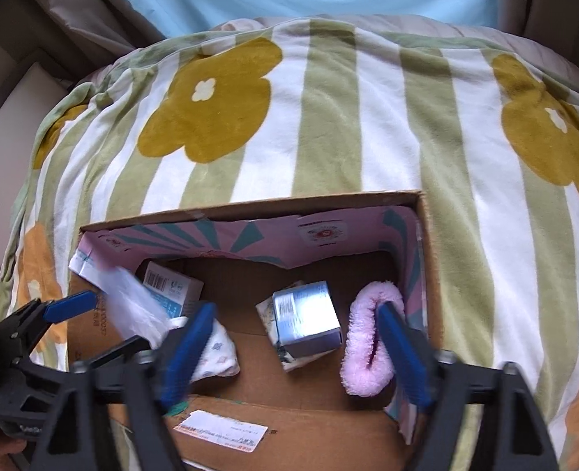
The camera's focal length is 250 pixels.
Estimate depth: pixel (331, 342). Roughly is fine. about 17 cm
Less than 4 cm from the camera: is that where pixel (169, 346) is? no
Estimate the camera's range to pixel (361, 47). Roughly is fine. about 30 cm
